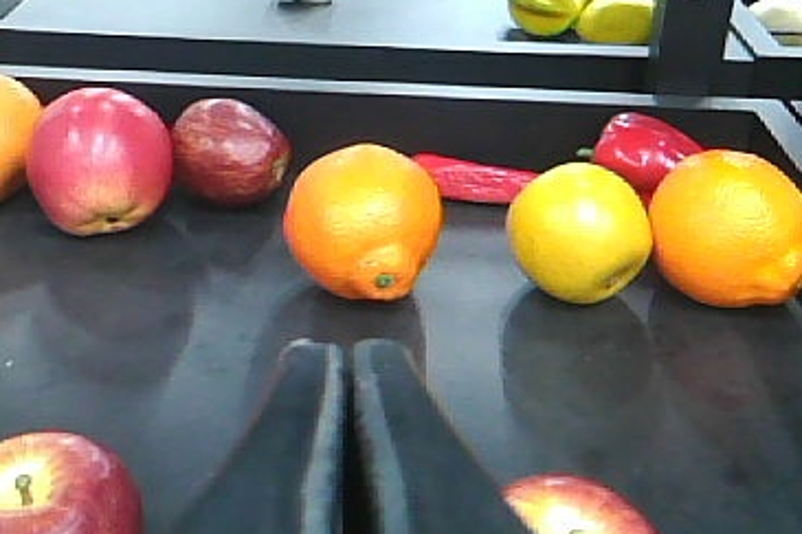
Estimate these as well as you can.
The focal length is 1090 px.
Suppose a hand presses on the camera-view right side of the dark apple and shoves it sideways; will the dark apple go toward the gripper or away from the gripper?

Away from the gripper

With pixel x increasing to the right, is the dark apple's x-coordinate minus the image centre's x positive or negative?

Negative

